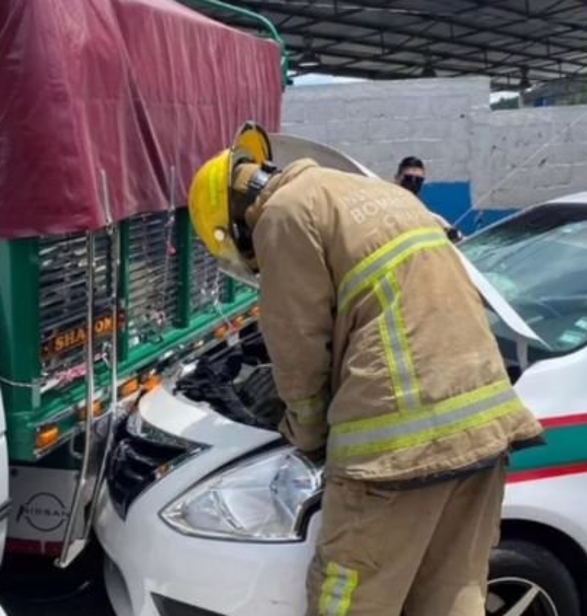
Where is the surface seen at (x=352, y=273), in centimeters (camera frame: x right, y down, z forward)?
(15, -9, 264)

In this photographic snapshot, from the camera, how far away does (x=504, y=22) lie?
75.7 ft

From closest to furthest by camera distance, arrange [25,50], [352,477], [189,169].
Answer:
[352,477], [25,50], [189,169]

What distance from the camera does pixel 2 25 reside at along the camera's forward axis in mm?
3074

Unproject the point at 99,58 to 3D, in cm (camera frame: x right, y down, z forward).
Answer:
(-62, -80, 340)

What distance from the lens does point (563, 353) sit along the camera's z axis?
10.4ft

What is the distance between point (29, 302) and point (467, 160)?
7271 mm

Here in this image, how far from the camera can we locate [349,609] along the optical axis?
263 centimetres

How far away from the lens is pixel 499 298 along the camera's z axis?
320cm

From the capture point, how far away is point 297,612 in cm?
283

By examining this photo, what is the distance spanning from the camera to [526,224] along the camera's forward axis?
14.0 feet

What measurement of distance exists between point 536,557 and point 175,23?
246 cm

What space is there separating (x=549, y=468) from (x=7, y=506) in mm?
1594

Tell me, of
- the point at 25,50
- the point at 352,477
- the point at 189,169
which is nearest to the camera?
the point at 352,477

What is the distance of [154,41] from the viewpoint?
12.9 ft

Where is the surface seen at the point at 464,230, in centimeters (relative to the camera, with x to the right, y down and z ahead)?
(161, -73, 988)

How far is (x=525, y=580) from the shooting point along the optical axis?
3001mm

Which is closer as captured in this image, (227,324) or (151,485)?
(151,485)

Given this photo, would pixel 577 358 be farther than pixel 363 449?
Yes

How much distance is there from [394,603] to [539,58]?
2899 cm

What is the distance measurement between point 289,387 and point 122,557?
90cm

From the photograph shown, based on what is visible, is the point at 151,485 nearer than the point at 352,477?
No

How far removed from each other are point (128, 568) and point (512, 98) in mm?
17856
